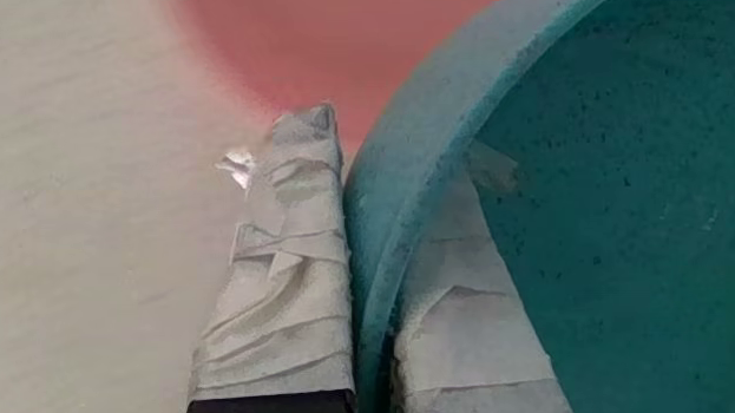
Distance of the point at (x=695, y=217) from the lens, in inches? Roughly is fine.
6 in

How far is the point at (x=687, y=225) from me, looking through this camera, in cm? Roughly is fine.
16 cm

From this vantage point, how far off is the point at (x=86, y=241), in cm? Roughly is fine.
35 cm

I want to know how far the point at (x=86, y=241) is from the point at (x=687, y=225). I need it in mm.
270 mm

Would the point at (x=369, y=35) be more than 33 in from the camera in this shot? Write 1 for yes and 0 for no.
0

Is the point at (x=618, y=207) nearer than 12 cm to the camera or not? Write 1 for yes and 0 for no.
0

